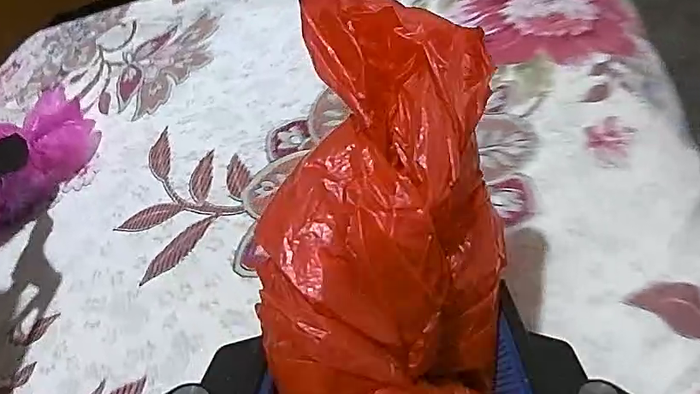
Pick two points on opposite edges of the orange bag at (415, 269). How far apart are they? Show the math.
Real span ≈ 5.0 cm
Opposite edges: (254, 269), (503, 269)
Apparent span = 503 − 254 = 249 px
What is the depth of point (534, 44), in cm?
27.0
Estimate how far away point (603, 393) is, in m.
0.08
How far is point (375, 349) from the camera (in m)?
0.09
